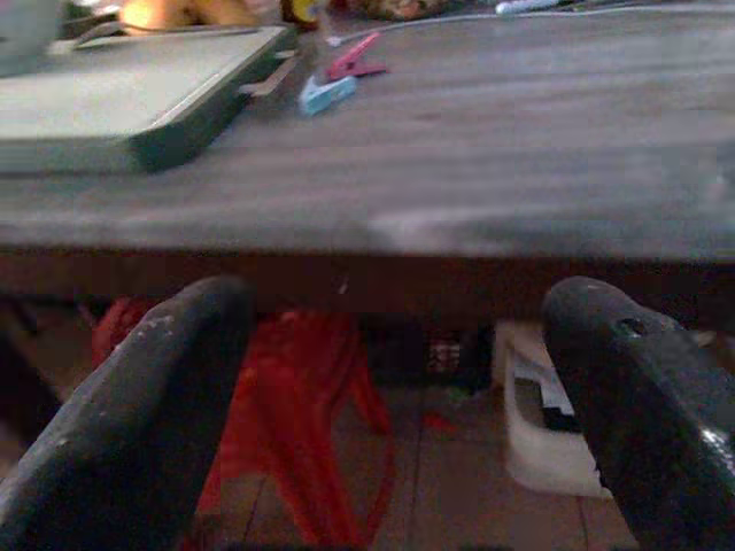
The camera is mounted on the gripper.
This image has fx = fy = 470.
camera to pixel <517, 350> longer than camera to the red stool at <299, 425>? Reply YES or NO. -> YES
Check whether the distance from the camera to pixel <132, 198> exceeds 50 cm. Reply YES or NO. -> NO
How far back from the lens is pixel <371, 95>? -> approx. 32.1 cm
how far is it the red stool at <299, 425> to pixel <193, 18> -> approx. 42.3 cm
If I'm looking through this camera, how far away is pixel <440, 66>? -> approx. 36.1 cm
